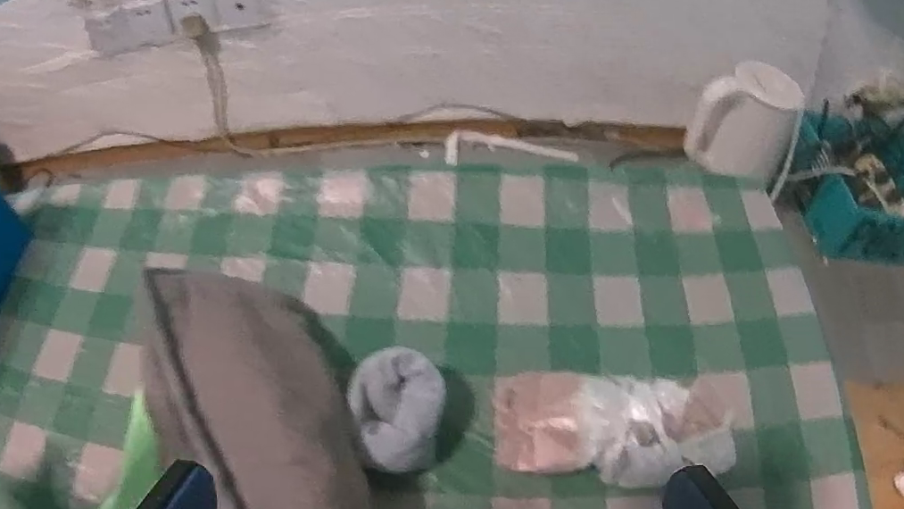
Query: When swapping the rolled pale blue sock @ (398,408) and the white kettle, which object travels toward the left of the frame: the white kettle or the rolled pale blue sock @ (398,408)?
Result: The white kettle
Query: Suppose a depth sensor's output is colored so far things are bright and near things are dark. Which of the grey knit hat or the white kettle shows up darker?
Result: The grey knit hat
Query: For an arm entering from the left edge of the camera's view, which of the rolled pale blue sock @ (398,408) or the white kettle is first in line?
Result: The rolled pale blue sock
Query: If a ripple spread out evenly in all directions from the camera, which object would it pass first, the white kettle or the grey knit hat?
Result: The grey knit hat
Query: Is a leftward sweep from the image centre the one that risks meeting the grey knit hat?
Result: Yes
